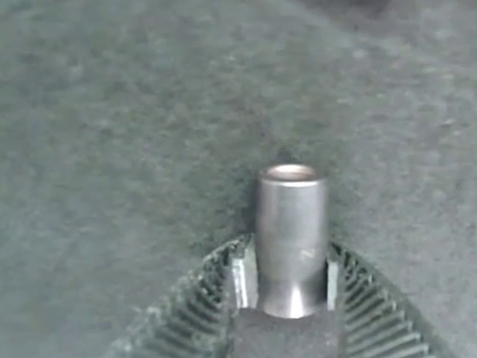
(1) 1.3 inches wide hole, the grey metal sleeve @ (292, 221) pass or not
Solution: yes
